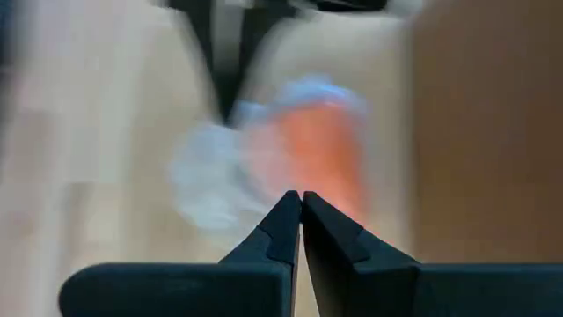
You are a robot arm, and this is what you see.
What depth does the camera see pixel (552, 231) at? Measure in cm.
Approx. 16.2 cm.
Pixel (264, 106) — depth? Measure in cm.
Approx. 27.3 cm.
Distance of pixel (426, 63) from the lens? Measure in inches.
Approx. 10.6 in.
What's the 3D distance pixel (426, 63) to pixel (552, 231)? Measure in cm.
Approx. 17.0 cm.
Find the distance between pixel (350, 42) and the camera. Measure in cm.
Approx. 29.0 cm.
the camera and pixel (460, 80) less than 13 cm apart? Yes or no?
No.
